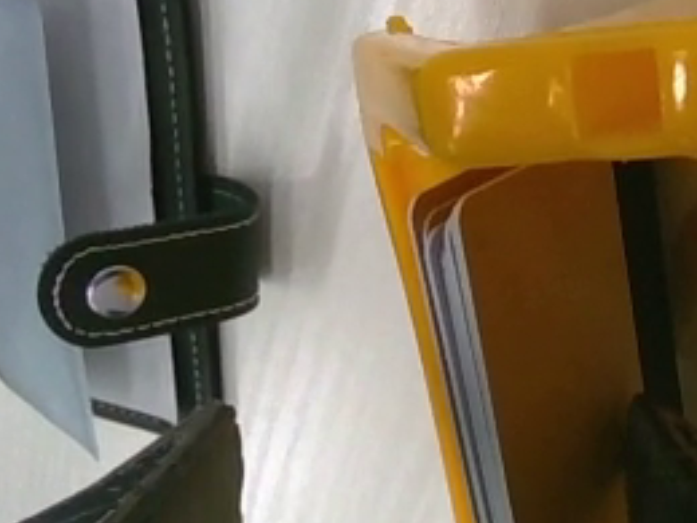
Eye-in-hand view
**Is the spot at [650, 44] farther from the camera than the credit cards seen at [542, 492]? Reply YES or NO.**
NO

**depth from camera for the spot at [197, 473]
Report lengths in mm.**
119 mm

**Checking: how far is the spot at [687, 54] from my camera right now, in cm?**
7.6 cm

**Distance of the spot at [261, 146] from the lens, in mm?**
201 mm

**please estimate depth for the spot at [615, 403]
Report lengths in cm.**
13.0 cm

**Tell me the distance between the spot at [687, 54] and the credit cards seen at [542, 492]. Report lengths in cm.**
6.2 cm

